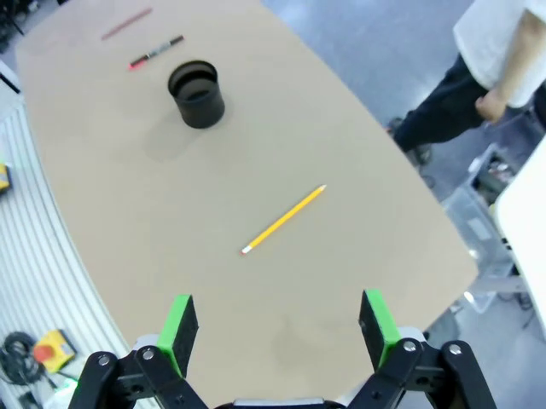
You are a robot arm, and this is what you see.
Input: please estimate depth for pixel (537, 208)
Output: 0.529 m.
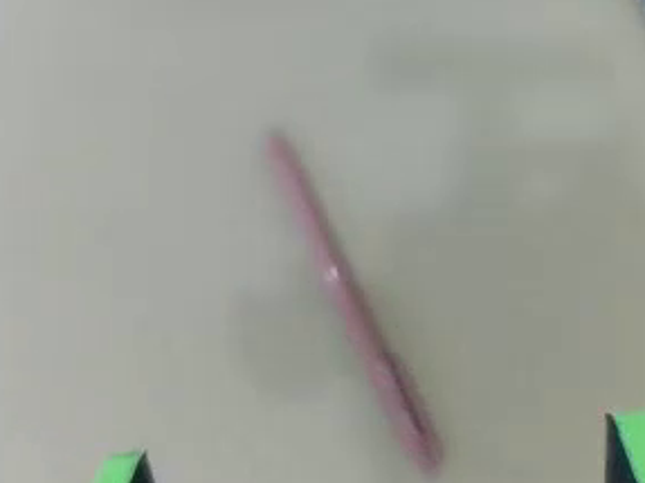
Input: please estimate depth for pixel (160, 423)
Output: 0.332 m.
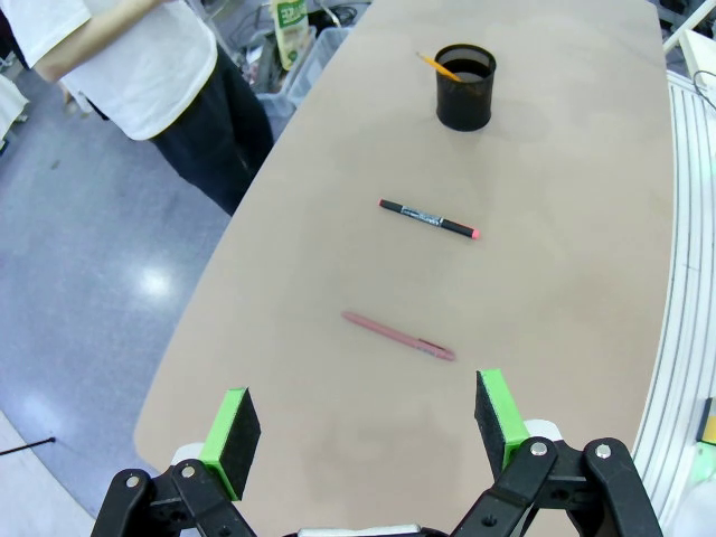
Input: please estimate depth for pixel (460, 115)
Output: 0.522 m.
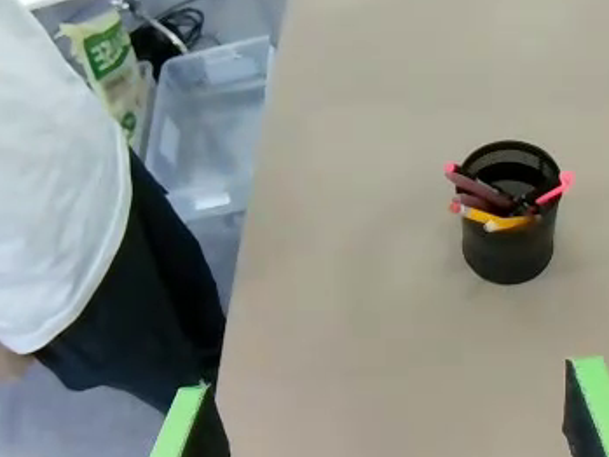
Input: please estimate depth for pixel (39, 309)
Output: 0.727 m.
